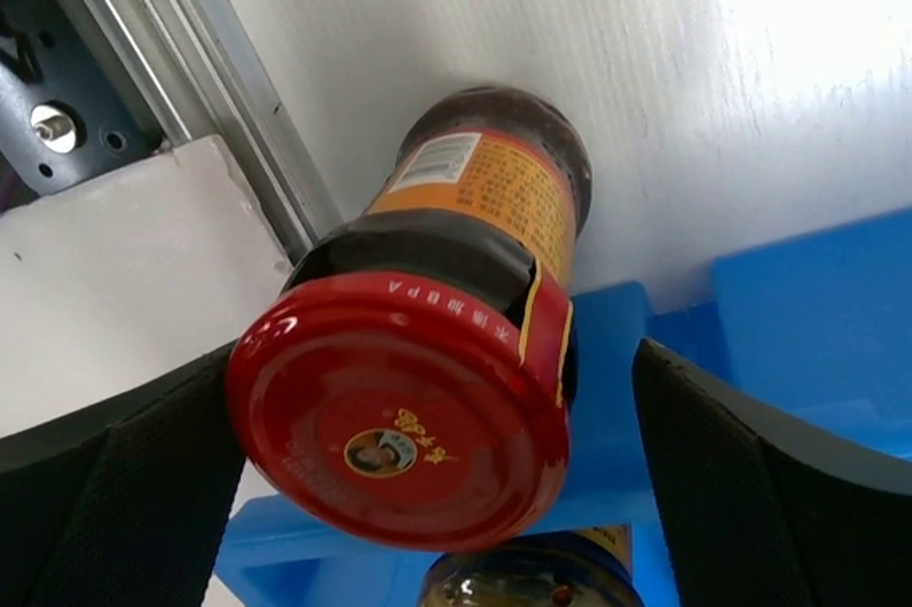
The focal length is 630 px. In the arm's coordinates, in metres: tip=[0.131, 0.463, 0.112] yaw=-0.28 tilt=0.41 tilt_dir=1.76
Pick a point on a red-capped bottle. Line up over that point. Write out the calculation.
Red-capped bottle: pixel (411, 416)
Where the gripper would land: (447, 349)
Error right in the image ≈ 0.003 m
Error up in the image ≈ 0.012 m (measured in the arm's xy plane; from this camera angle, the point appears below the landing spot)
Image right, in the arm's axes = (cos(yaw), sin(yaw)) = (cos(-0.28), sin(-0.28)) = (0.961, -0.276)
Image up, in the arm's axes = (-sin(yaw), cos(yaw)) = (0.276, 0.961)
Move = error right · image right + error up · image up = 0.003 · (0.961, -0.276) + 0.012 · (0.276, 0.961) = (0.006, 0.011) m
Target = tip + move = (0.131, 0.463) + (0.006, 0.011) = (0.137, 0.474) m
Distance to move = √(0.006² + 0.011²) = 0.013 m
Lined up before moving (within 0.02 m)? 0.013 < 0.02, so yes
